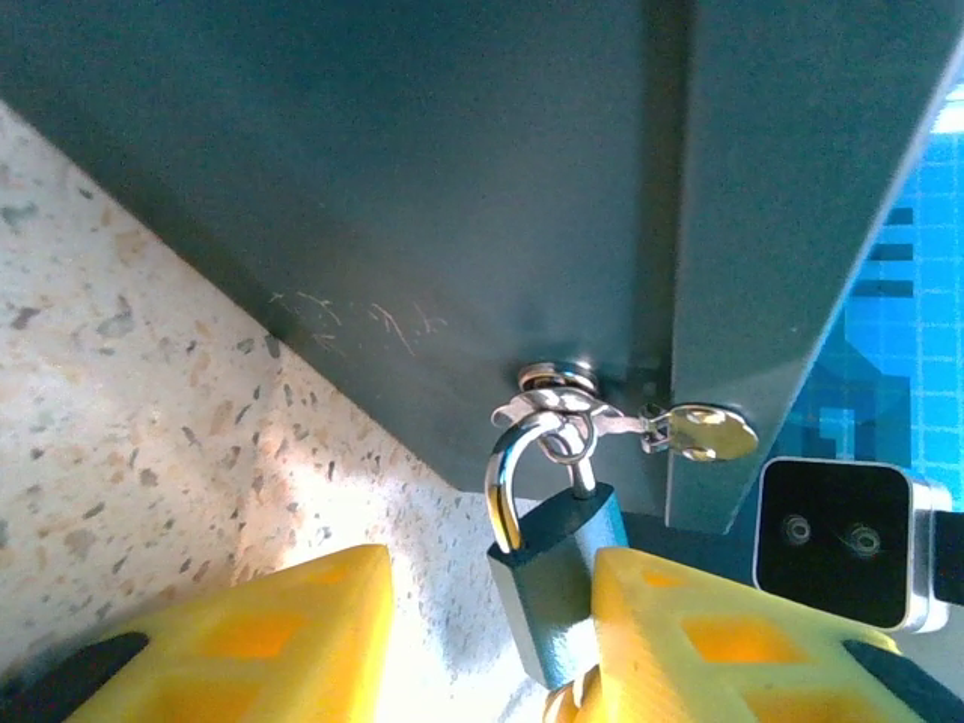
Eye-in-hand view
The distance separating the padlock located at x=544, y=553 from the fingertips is 0.4 inches.
